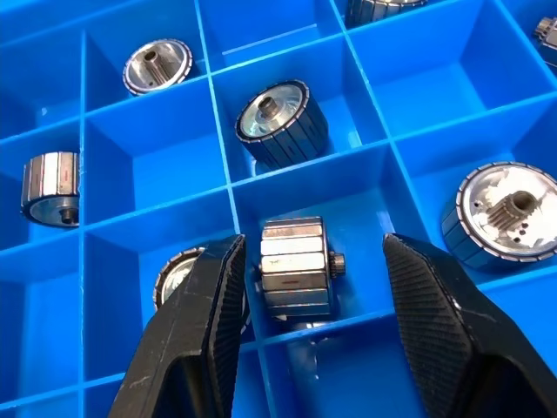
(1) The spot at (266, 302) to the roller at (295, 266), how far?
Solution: 1.5 cm
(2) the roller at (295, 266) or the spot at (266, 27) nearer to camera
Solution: the roller at (295, 266)
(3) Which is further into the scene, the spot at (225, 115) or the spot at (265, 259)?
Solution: the spot at (225, 115)
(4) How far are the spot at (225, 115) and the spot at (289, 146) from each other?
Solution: 3.1 cm
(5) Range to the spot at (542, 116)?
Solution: 11.6 cm
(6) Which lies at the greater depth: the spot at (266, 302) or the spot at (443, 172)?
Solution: the spot at (443, 172)
